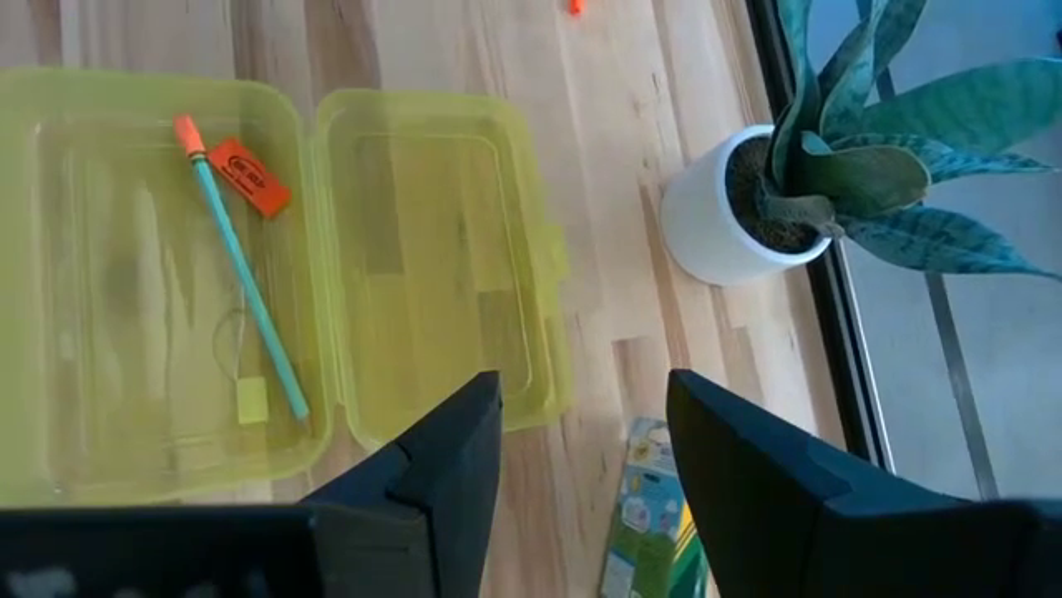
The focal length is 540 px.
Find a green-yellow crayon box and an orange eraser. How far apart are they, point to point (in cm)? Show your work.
Green-yellow crayon box: at (651, 519), depth ≈ 31.5 cm
Orange eraser: at (251, 173), depth ≈ 32.0 cm
Gap in the image plane ≈ 31.1 cm
Depth gap = 32.0 - 31.5 = 0.5 cm
Distance = √(gap in the image plane² + depth gap²) = √(31.1² + 0.5²) = 31.1 cm
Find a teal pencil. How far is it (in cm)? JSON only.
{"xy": [251, 303], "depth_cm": 30.9}
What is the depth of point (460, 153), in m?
0.37
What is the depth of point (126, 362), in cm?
29.1
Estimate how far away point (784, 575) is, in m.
0.07
